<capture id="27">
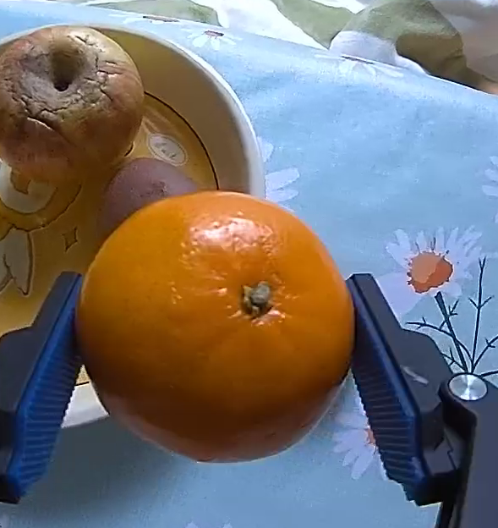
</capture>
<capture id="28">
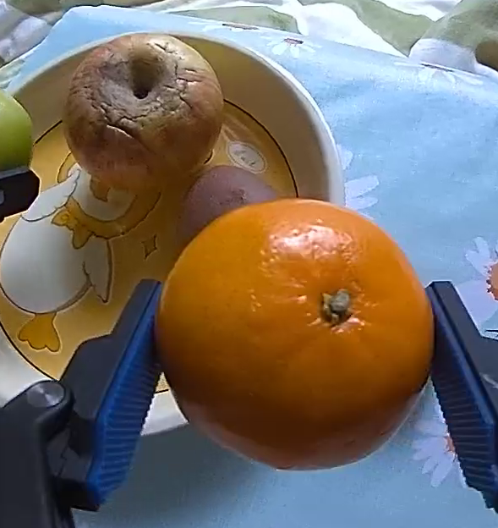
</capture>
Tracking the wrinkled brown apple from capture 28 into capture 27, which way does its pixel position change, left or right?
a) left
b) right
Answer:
a
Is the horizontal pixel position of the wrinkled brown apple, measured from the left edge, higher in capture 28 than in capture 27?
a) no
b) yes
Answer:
b
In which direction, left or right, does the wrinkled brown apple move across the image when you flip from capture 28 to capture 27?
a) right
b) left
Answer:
b
